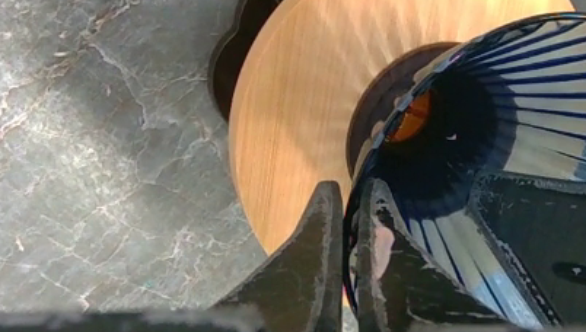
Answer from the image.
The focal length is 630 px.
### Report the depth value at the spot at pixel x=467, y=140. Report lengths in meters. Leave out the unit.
0.192

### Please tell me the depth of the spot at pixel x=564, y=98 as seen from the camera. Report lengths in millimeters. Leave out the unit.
169

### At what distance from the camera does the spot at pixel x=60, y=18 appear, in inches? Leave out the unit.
9.2

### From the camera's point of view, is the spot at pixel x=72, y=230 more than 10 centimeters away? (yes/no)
Yes.

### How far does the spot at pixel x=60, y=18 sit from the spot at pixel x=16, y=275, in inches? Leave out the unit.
4.2

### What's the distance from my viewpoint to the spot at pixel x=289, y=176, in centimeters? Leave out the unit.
17.7

